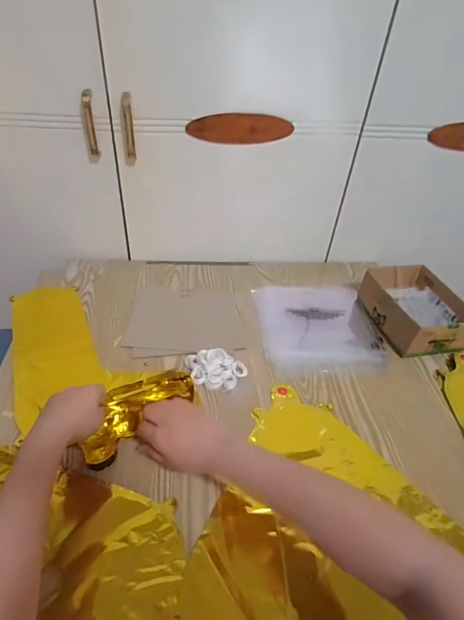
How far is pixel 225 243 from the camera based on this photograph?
87.1 cm

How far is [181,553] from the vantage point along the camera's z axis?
1.201 feet

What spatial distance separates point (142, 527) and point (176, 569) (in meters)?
0.057

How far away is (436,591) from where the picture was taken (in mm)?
239

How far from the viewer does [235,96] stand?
70.6cm

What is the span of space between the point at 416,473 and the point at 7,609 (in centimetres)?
46.4

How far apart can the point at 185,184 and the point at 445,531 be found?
2.380 ft

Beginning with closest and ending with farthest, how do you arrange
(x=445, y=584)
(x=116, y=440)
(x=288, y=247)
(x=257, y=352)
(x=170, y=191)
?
1. (x=445, y=584)
2. (x=116, y=440)
3. (x=257, y=352)
4. (x=170, y=191)
5. (x=288, y=247)

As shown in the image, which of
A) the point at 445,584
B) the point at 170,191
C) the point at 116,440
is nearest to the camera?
the point at 445,584

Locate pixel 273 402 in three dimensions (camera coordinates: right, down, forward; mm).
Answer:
(62, 138, 537)

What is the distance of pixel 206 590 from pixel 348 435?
266 mm

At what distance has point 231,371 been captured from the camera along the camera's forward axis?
56.8cm

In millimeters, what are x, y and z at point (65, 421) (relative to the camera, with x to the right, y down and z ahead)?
(-173, 116, 359)

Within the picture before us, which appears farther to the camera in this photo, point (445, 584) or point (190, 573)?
point (190, 573)

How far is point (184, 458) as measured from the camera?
1.299 feet

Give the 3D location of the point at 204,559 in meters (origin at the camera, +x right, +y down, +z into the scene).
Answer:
(-0.029, 0.264, 0.365)

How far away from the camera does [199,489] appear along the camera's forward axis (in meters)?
0.424

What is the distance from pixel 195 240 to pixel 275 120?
300mm

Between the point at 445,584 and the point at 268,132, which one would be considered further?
the point at 268,132

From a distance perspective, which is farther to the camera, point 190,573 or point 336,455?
point 336,455

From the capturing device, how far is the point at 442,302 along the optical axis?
2.279ft

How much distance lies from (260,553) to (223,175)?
688 millimetres

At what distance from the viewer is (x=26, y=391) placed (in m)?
0.504
